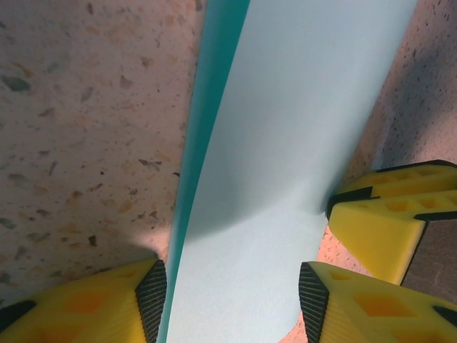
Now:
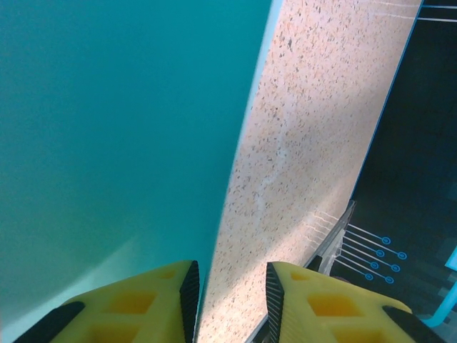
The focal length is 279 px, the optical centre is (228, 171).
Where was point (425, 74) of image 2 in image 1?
out of view
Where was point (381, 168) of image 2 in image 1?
out of view
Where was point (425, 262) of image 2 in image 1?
out of view
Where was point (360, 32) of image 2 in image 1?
out of view
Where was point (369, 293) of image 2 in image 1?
on the gripper
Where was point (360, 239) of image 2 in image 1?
out of view
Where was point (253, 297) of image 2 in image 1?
hidden
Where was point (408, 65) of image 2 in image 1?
out of view
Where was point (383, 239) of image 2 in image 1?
out of view
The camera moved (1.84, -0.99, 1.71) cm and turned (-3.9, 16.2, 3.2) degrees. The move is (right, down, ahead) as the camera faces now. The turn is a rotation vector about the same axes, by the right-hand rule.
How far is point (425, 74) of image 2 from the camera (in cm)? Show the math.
Match in image 1: out of view, so can't triangulate
Depth ≈ 49.0 cm
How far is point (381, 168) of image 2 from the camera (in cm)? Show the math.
Match in image 1: out of view, so can't triangulate
Depth ≈ 56.7 cm
